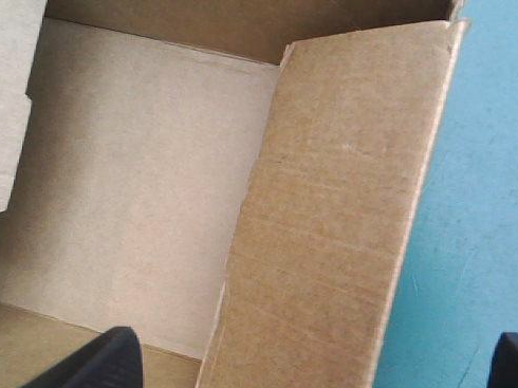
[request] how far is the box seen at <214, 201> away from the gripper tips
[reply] roughly 200 mm
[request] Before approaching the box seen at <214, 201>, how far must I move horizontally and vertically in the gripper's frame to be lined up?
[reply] 59 mm left, then 20 mm down
